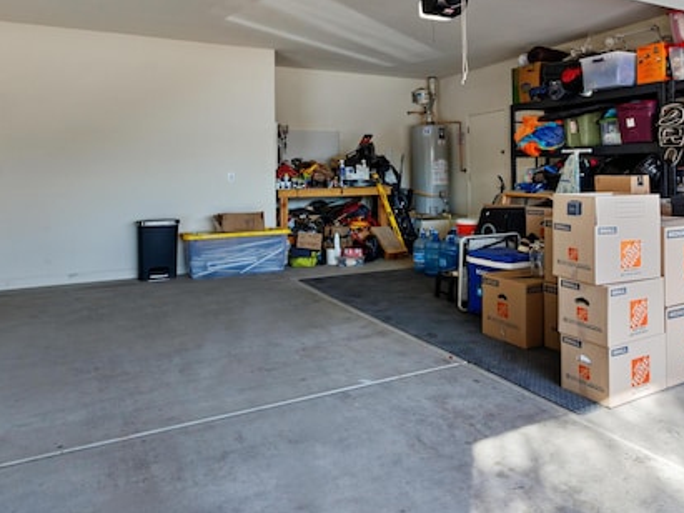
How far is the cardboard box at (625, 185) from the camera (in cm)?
304.7
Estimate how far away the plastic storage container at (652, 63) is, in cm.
471.1
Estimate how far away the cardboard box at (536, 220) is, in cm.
417.6
